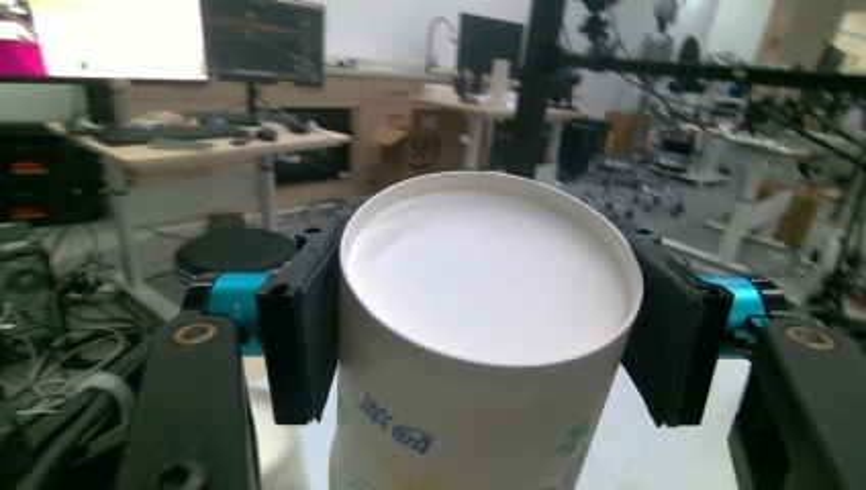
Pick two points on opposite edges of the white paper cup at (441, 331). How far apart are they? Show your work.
Real size ≈ 5.0 cm
Endpoints: (340, 327), (625, 341)
Apparent size = √((625 − 340)² + (341 − 327)²) = 285 px
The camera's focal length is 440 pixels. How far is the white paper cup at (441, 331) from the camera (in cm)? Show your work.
Depth = focal length × real size / apparent size = 440 × 5.0 / 285 = 7.7 cm
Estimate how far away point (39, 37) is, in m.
1.212
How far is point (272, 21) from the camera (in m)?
1.665
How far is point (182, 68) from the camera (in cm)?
146.5
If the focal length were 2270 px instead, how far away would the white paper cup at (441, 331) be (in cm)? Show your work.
Depth = focal length × real size / apparent size = 2270 × 5.0 / 285 = 39.8 cm
